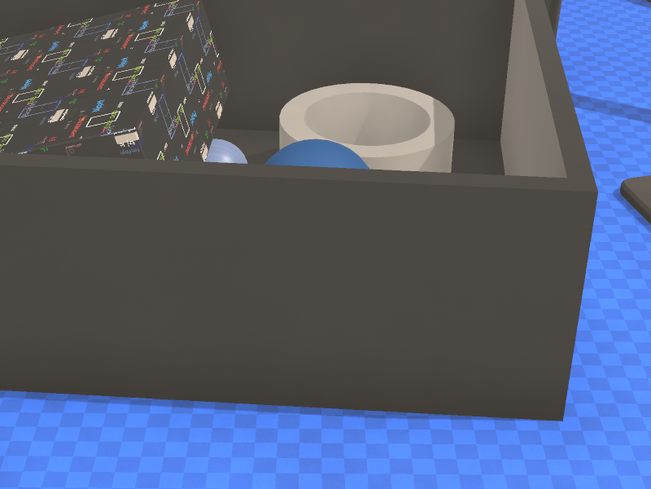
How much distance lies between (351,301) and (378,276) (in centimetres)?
1.7

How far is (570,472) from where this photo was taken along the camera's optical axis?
509 millimetres

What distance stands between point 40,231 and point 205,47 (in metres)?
0.238

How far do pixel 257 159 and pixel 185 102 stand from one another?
0.392ft

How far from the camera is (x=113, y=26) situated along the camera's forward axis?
2.306ft

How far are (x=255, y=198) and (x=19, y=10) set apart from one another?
346mm

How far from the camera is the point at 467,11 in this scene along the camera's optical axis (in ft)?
2.428

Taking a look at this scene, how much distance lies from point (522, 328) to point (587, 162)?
0.255ft

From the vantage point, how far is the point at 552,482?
1.649 feet

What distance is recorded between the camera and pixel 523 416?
0.538 metres

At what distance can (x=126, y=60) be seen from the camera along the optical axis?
25.22 inches

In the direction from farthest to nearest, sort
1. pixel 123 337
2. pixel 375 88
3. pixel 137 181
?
pixel 375 88 > pixel 123 337 > pixel 137 181

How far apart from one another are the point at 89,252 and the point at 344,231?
112mm

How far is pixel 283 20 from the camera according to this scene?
751mm

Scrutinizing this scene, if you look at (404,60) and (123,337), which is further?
(404,60)

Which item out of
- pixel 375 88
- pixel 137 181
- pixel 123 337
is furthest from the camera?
pixel 375 88

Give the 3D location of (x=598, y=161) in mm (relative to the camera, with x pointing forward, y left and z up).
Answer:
(767, -180, 54)

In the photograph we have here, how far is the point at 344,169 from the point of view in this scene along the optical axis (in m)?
0.490

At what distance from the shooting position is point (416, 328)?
51.7 centimetres

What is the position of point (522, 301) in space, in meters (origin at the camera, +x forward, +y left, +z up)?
(0.506, -0.086, -0.025)

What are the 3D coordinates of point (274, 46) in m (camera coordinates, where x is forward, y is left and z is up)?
(0.761, 0.033, 0.129)

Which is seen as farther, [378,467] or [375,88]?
[375,88]

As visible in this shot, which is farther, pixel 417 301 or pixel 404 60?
pixel 404 60
